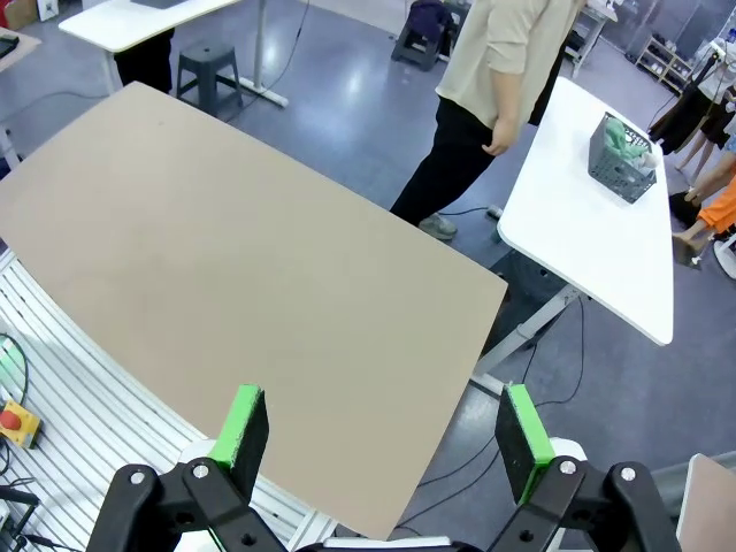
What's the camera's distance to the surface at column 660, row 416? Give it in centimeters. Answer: 185.1cm
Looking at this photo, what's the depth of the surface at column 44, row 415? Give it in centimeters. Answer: 64.5cm
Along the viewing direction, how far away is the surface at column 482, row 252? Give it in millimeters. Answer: 2117mm
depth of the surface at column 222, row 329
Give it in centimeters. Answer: 69.9cm
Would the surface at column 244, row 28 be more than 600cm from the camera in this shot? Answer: No
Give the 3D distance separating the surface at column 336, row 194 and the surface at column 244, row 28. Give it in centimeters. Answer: 288.7cm
